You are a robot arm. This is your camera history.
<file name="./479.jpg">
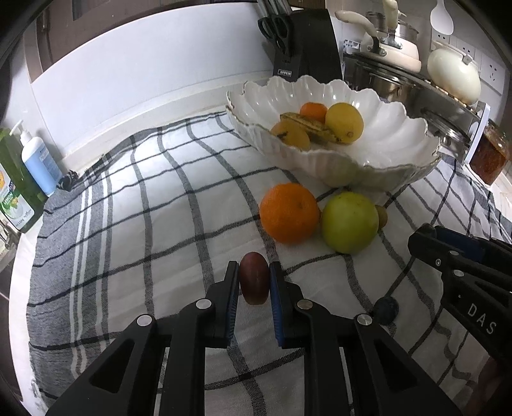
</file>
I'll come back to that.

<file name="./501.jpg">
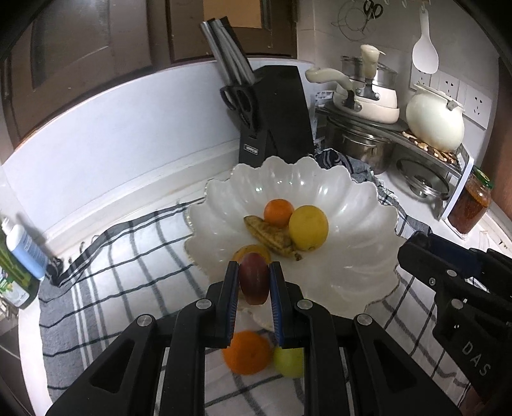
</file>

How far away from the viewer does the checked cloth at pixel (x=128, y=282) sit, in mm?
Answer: ~243 millimeters
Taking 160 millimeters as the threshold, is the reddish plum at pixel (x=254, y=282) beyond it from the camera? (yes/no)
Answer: no
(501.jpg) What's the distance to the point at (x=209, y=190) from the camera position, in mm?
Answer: ~284 millimeters
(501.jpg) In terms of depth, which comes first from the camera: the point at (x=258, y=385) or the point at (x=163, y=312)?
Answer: the point at (x=258, y=385)
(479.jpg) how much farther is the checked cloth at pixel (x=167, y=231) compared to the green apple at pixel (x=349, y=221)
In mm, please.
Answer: ~49 millimeters
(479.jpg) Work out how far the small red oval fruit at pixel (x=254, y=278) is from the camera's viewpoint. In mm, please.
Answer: ~110 millimeters
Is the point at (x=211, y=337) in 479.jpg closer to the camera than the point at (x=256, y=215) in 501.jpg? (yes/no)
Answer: yes
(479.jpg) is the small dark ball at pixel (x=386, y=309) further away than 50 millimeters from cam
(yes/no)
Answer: yes
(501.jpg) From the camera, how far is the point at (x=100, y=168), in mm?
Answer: ~281 millimeters
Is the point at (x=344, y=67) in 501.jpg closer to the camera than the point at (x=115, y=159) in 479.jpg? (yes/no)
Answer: no
